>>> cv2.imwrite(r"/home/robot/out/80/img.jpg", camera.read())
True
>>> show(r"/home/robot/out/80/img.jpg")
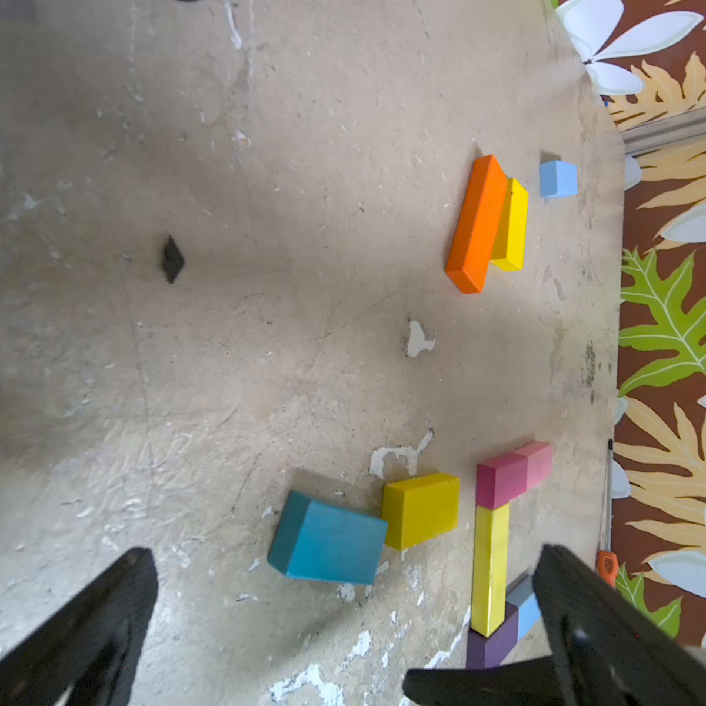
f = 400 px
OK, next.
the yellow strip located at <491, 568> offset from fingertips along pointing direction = 5 inches
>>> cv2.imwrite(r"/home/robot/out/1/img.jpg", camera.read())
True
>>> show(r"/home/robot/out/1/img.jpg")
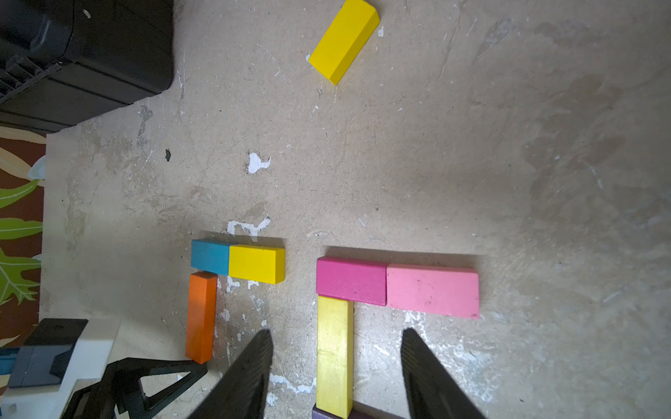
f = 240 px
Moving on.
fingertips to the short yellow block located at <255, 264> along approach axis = 5 inches
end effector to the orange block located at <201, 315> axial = 5 inches
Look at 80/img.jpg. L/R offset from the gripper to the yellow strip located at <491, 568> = Right 4 inches
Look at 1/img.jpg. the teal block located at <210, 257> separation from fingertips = 8 inches
